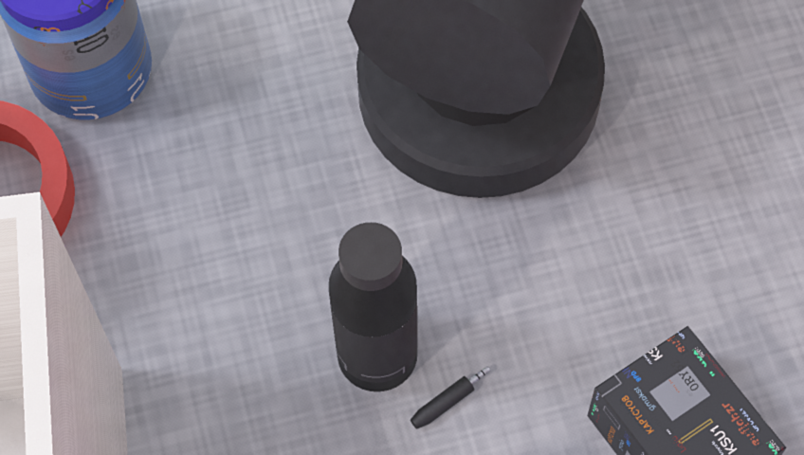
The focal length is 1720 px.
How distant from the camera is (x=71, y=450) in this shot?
0.733 meters

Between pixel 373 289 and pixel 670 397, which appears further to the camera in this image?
pixel 670 397

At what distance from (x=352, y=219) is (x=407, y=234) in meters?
0.032

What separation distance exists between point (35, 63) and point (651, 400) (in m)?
0.378

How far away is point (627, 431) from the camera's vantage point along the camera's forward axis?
87.0cm

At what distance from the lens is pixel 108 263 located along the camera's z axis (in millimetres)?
960

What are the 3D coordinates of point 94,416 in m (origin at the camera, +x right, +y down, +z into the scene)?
(-0.145, 0.089, 0.810)

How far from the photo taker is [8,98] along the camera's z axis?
1004 millimetres

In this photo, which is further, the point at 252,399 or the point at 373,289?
the point at 252,399

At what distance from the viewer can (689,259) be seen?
0.957 meters

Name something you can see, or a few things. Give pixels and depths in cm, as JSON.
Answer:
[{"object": "bottle", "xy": [374, 308], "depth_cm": 82.9}]

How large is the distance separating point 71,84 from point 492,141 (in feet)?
0.771

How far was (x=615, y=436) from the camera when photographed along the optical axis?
89.2cm

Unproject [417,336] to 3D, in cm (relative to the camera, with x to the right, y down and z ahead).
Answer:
(0.8, 5.8, 91.0)

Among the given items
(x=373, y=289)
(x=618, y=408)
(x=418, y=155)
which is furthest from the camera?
(x=418, y=155)

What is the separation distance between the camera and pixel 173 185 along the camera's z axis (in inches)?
38.56

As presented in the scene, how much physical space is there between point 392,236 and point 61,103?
0.261 metres

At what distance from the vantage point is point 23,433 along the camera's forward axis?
0.916 m
